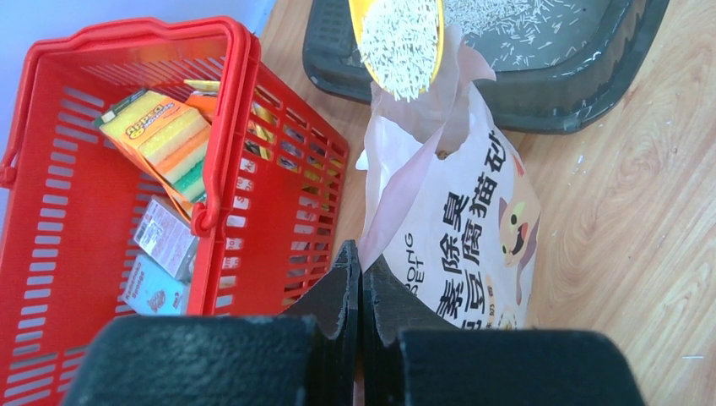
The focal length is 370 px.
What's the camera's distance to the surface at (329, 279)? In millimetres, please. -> ~104 millimetres
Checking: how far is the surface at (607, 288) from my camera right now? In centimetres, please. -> ~34.8 centimetres
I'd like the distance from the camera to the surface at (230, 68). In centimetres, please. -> ~25.5 centimetres
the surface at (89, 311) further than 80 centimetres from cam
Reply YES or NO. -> NO
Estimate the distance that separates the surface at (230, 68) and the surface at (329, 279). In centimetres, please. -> ~21.0 centimetres
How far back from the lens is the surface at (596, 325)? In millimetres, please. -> ~349 millimetres
